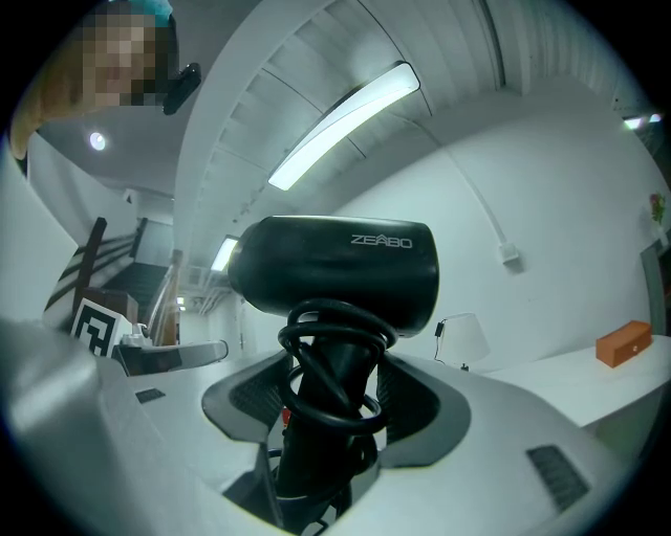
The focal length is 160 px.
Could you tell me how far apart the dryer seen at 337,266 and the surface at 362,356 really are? 5.2 centimetres
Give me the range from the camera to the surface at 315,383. 7.5 centimetres
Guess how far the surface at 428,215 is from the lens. 90.8 centimetres
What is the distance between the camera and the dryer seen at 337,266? 8.3 centimetres
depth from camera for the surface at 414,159 100.6 centimetres
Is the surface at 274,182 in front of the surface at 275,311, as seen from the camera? No
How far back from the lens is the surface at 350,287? 8.1 centimetres
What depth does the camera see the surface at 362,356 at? 8.1 centimetres
